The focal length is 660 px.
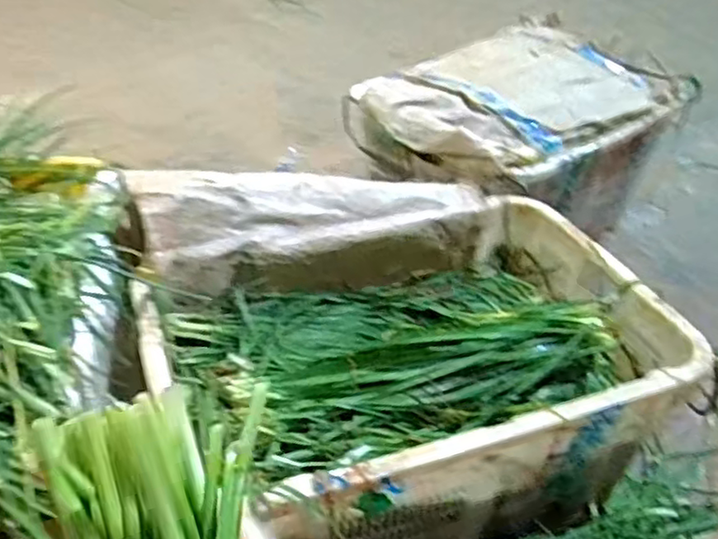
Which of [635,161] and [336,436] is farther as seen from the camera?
[635,161]

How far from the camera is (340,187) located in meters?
1.022

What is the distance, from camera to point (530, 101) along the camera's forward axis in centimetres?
137.8

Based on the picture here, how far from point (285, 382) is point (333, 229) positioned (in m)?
0.285

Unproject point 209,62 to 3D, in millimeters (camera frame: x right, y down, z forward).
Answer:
(-503, -690, 2383)

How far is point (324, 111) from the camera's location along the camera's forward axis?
6.907ft

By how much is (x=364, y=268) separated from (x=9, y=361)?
1.882 feet

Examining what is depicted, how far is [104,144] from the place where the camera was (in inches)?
76.05

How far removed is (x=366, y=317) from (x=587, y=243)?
364 mm

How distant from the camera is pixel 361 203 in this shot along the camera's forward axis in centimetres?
103.9

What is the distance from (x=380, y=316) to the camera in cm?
104.3

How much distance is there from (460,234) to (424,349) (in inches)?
11.10

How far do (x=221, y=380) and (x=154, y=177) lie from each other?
0.329 m

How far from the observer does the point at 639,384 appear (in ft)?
2.583

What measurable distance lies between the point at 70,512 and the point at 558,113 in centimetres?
125.6

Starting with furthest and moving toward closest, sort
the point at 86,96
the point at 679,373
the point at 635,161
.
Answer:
the point at 86,96 > the point at 635,161 > the point at 679,373

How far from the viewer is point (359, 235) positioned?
3.482ft

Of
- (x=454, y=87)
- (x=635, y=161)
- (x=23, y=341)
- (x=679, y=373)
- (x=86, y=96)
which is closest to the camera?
(x=23, y=341)

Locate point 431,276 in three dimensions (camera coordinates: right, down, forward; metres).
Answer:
(0.127, 0.016, 1.150)

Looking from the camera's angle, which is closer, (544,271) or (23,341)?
(23,341)

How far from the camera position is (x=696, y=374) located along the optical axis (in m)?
0.785

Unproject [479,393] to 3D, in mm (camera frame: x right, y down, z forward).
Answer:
(165, 169, 875)

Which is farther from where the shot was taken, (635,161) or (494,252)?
(635,161)
